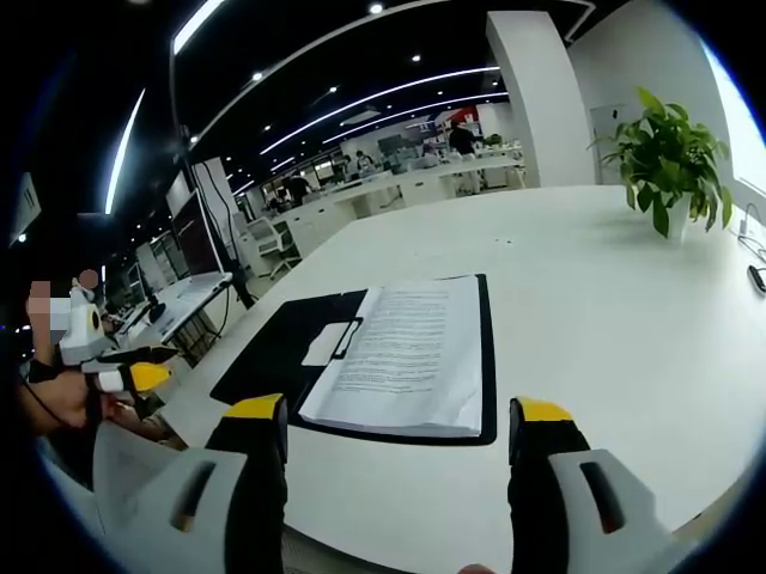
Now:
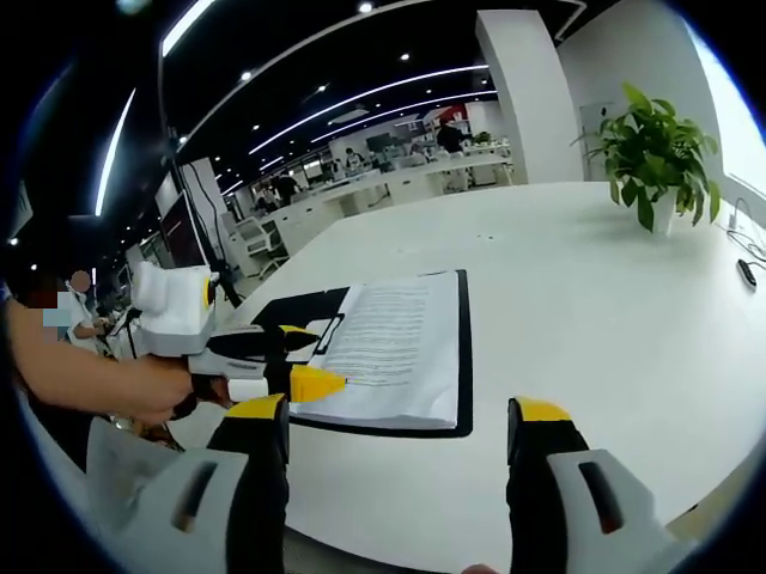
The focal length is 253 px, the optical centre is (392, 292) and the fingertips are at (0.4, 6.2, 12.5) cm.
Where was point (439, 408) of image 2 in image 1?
[465, 415]
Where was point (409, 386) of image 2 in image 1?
[433, 393]
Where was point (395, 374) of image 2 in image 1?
[418, 381]
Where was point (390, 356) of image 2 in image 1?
[412, 362]
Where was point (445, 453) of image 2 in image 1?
[469, 461]
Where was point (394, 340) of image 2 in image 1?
[415, 345]
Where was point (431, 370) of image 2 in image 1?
[455, 376]
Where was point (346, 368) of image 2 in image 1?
[367, 374]
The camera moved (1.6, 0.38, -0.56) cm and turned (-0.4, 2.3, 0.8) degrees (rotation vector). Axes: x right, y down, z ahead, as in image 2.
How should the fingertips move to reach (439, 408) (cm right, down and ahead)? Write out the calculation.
Same point in image 1: (465, 415)
Lens distortion: too large to triangulate
Depth ≈ 22.6 cm
Right of the camera ≈ 4.6 cm
Down from the camera ≈ 11.3 cm
Offset = (right, down, depth) − fingertips = (4.6, 11.3, 22.6) − (0.4, 6.2, 12.5) = (4.2, 5.1, 10.1) cm
If I closed now, would that point be between the fingertips? no
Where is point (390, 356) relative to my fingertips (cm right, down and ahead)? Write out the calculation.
Same point in image 1: (412, 362)
Lens distortion: small
Corrected for the turn = (412, 362) rotated by (0.4, -2.3, -0.8) degrees = (403, 360)
Disparity in x = 403 − 390 = 13 px
Pixels from centre = 403 − 392 = 11 px
Depth = (focal length × move right − pixels from centre × move ahead) / disparity = (253 × 1.6 − 11 × (-0.56)) / 13 = (404.8 − (-6.16)) / 13 = 410.96 / 13 = 31.6 cm
Right of the camera ≈ -0.3 cm
Down from the camera ≈ 8.3 cm
Offset = (right, down, depth) − fingertips = (-0.3, 8.3, 31.6) − (0.4, 6.2, 12.5) = (-0.7, 2.1, 19.1) cm
If I closed now, would that point be between the fingertips? no
